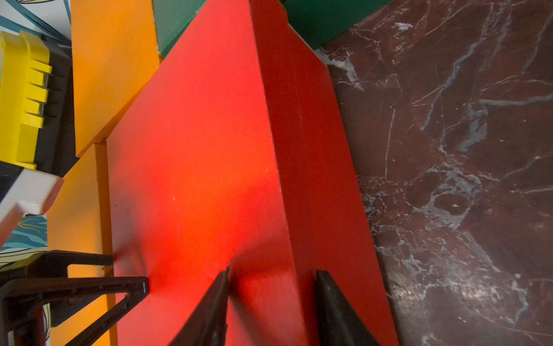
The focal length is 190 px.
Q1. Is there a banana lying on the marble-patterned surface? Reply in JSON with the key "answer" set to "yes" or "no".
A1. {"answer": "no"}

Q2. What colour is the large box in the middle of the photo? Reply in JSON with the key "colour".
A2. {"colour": "red"}

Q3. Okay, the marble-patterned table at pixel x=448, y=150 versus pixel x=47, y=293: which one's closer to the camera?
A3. Pixel x=47, y=293

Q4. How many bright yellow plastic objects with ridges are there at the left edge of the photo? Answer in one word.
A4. One

